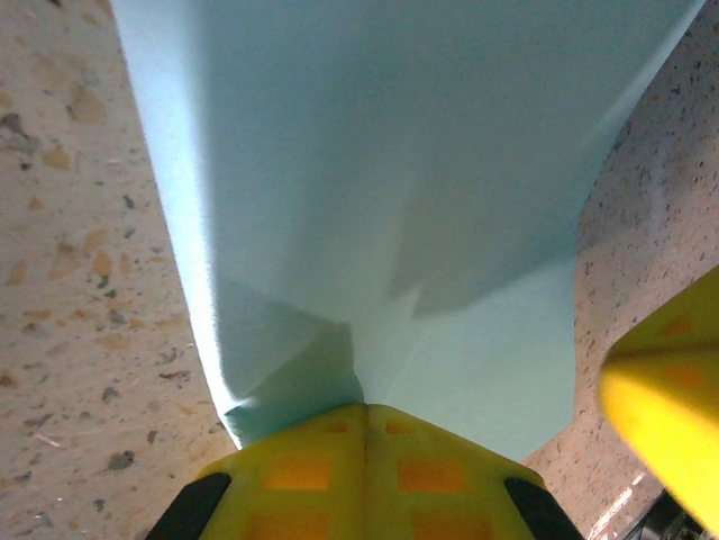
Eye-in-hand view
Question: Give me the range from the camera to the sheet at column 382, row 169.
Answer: 0.076 metres.

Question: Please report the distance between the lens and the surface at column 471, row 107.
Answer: 0.082 metres.

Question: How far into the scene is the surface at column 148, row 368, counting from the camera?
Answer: 0.065 metres.

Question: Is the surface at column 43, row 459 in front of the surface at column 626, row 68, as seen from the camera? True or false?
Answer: True.

